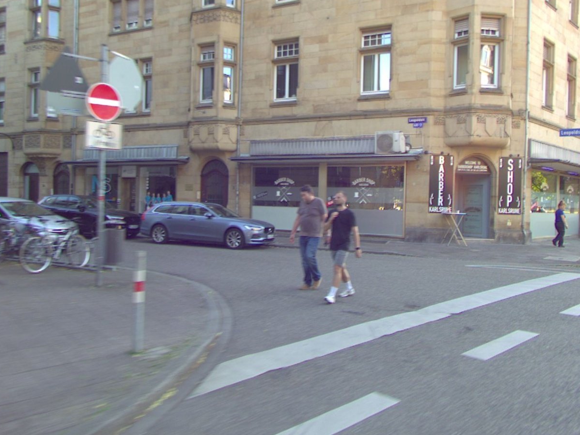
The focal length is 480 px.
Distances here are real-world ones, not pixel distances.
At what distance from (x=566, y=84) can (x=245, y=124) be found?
13364 millimetres

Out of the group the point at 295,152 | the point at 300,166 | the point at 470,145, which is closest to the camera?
the point at 470,145

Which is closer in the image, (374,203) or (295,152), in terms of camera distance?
(295,152)

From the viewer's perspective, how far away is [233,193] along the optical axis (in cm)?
2012

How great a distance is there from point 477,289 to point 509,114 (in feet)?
33.6

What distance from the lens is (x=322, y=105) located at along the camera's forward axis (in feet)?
60.9

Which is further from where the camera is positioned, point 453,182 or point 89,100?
point 453,182

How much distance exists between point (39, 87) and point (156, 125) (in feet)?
48.0

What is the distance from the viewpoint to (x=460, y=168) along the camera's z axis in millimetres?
17661

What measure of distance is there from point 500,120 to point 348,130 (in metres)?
5.11

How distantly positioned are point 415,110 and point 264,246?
23.5 ft

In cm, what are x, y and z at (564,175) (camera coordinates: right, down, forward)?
(1300, -194, 2392)

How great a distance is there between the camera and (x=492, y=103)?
16672 millimetres

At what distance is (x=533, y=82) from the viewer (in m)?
18.2

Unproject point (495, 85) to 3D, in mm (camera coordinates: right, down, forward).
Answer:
(6980, -4344, 16854)

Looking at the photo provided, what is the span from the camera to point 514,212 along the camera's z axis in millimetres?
17945

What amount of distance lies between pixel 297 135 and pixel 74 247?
36.4 feet

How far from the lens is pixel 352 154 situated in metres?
17.2

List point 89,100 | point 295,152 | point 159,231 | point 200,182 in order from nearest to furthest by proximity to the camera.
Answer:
1. point 89,100
2. point 159,231
3. point 295,152
4. point 200,182

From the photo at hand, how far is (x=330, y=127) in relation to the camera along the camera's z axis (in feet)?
60.6

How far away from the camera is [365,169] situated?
21.8 m

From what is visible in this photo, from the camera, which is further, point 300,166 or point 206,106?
point 300,166

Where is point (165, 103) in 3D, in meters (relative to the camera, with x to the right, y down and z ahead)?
(-5.66, -5.00, 21.26)
